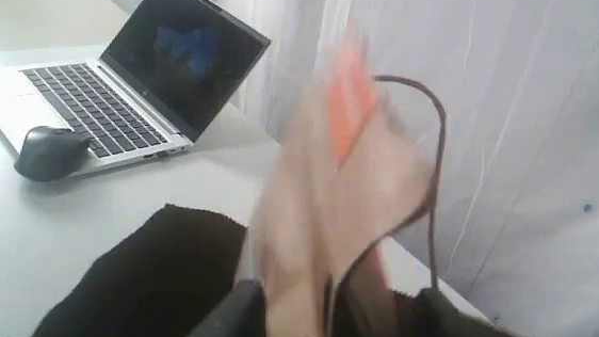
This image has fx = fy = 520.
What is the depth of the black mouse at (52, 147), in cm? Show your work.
Physical size ≈ 6.9 cm
Endpoints: (47, 180), (56, 128)
Size in the image = sqrt((56 - 47)^2 + (180 - 128)^2) = 53 px
Distance = focal length * physical size / size in the image = 520 * 6.9 / 53 = 67.7 cm
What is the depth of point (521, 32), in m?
0.609
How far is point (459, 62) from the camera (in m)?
0.685
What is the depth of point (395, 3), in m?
0.742
